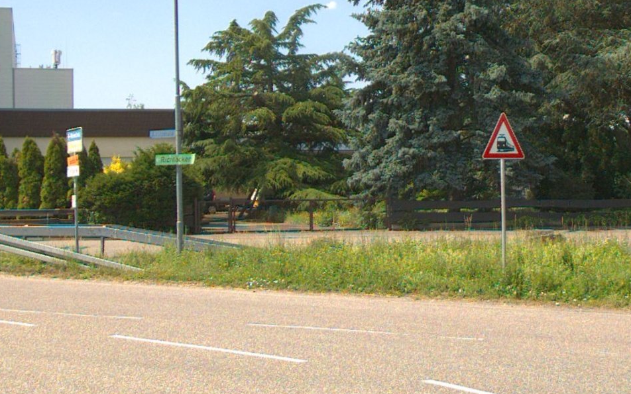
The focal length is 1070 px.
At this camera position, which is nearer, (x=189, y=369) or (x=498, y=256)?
(x=189, y=369)

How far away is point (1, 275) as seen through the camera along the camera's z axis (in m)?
21.7

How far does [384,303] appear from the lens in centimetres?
1591

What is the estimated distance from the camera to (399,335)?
39.9 feet

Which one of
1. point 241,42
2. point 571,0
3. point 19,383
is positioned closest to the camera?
point 19,383

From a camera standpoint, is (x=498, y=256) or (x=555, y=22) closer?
(x=498, y=256)

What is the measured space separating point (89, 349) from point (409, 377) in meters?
3.69

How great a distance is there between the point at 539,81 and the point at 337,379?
28150 millimetres

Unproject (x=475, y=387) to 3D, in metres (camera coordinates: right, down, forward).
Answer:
(1.29, 1.46, 8.57)

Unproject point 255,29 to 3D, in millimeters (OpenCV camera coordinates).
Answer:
(-3384, -9047, 60851)

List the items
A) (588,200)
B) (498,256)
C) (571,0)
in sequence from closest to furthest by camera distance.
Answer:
(498,256) → (588,200) → (571,0)

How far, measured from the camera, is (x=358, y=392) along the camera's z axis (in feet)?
27.3

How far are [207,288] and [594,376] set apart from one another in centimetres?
1070

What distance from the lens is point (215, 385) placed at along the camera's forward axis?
8.67 m

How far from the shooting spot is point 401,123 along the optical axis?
3537cm

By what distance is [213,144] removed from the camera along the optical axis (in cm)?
5822

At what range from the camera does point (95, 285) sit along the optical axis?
19924 mm

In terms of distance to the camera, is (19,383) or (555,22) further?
(555,22)

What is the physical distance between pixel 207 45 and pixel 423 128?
87.6 ft

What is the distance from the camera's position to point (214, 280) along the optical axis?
1922cm

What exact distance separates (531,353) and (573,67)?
2834 centimetres

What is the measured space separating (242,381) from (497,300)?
7.95m

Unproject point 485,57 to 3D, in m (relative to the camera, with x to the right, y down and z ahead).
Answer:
(5.67, -4.44, 35.28)
